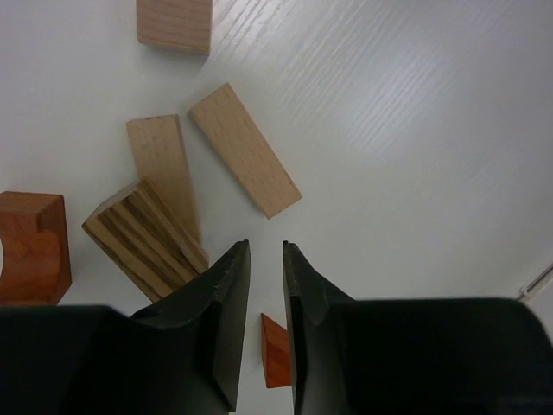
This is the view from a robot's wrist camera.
Query: I want the one farther from the camera, the point at (181, 267) or the point at (501, 274). Tell me briefly.
Result: Farther: the point at (501, 274)
Query: Estimate how far from the lens the point at (430, 34) is. Report lengths in millimetres. Tell me briefly.
Result: Close to 187 millimetres.
Query: Which has the lower depth value, the point at (371, 247) or the point at (32, 110)? Answer in a sentence.
Result: The point at (32, 110) is in front.
Query: Now determine: the point at (310, 278) or the point at (27, 275), which is farther from the camera? Answer in a sentence.
Result: It's the point at (27, 275).
Query: Distance from the point at (501, 274) to the point at (310, 278) (millimetres)? Answer in a sentence.
Result: I'd say 234 millimetres.
